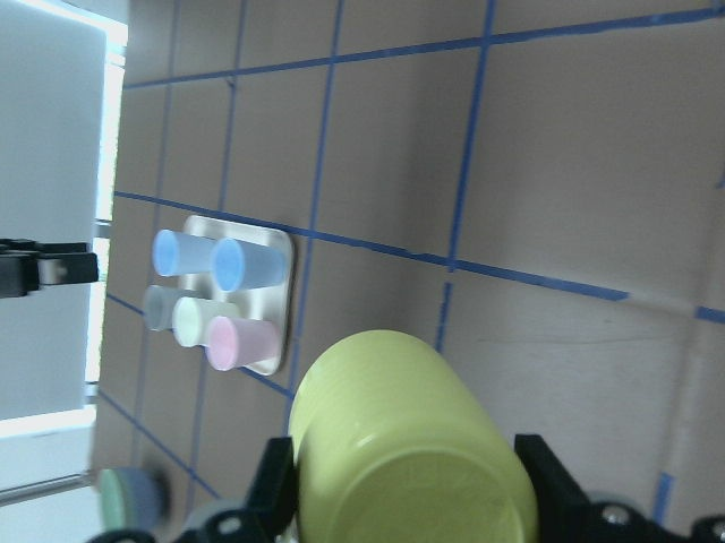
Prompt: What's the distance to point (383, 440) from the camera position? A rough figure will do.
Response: 12 cm

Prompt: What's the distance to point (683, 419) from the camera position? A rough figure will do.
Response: 42 cm

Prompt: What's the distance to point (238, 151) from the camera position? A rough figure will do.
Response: 87 cm

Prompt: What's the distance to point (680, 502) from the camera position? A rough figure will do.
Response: 42 cm

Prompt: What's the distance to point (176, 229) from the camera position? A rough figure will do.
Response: 101 cm

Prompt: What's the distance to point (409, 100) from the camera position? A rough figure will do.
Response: 62 cm

